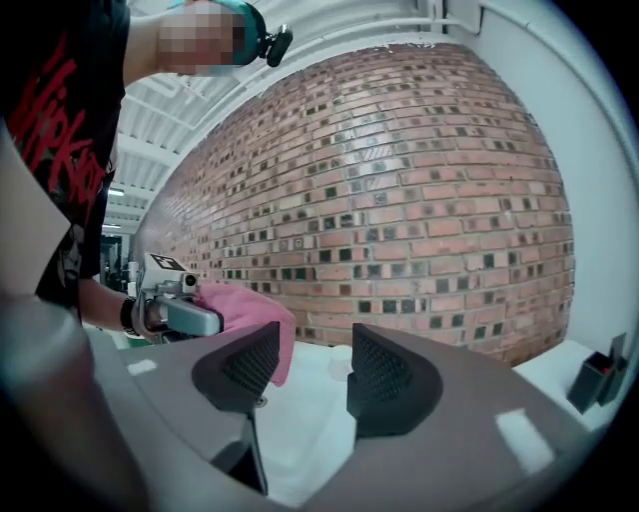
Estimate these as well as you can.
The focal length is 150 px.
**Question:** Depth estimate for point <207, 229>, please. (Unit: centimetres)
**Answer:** The range from the camera to point <207, 229> is 92.8 centimetres.

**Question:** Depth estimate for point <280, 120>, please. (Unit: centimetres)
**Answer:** The range from the camera to point <280, 120> is 70.5 centimetres.

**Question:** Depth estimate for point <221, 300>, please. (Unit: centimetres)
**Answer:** The range from the camera to point <221, 300> is 14.8 centimetres.

